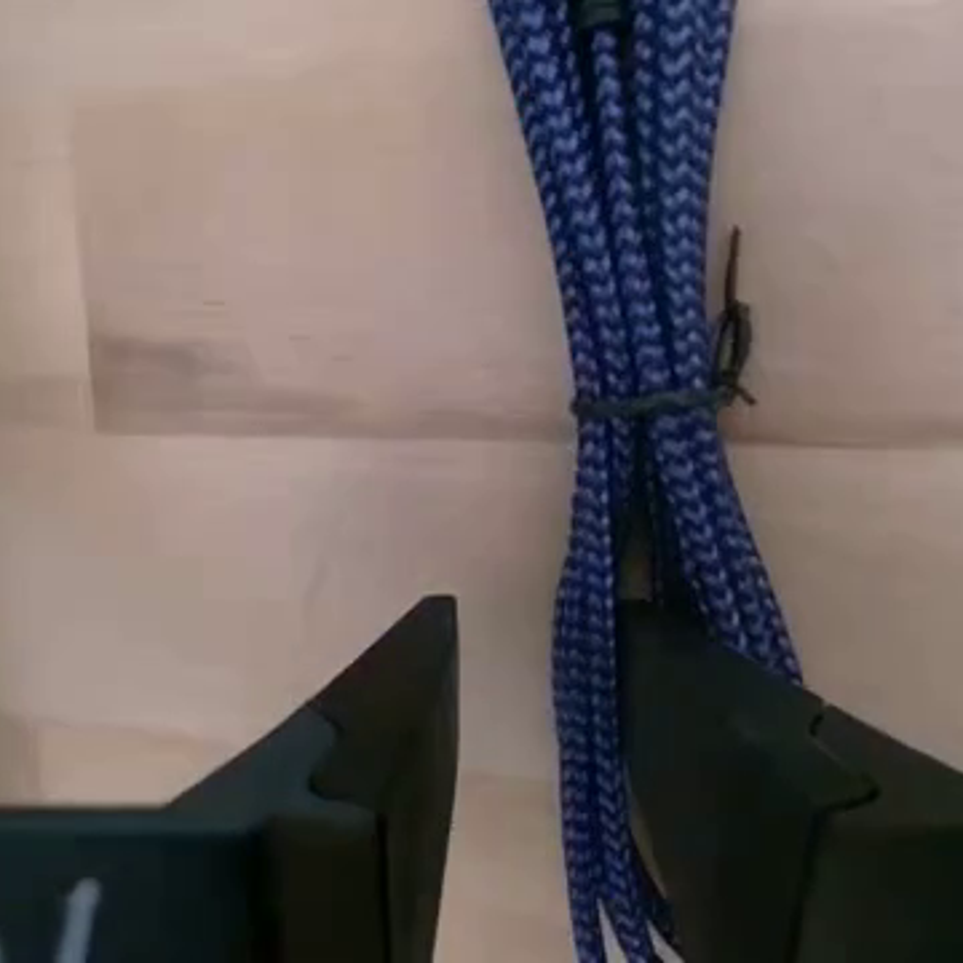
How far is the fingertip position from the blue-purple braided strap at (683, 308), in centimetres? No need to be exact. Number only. 4
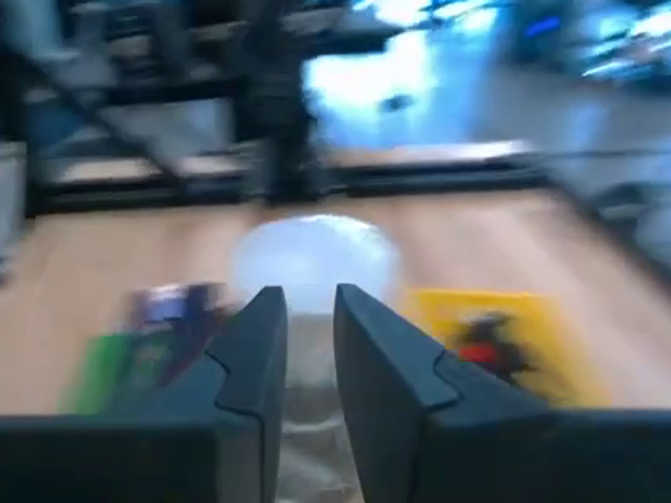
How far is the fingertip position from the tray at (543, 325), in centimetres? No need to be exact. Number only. 39
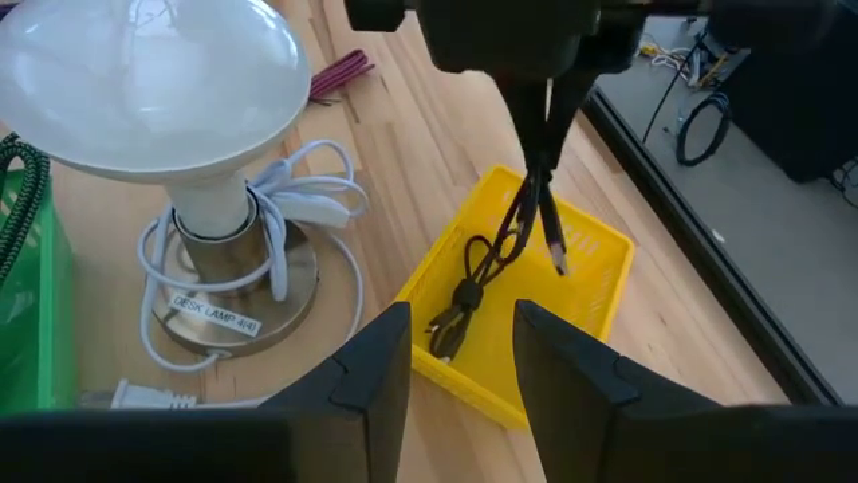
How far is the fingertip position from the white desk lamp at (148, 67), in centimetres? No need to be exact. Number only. 12
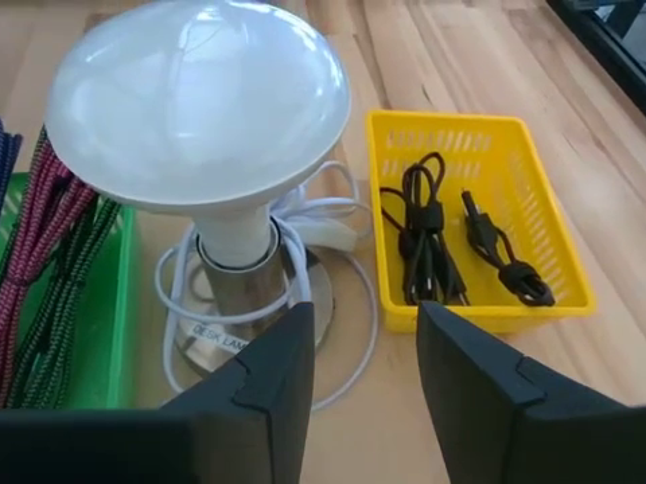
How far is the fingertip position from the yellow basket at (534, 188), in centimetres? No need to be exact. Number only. 22
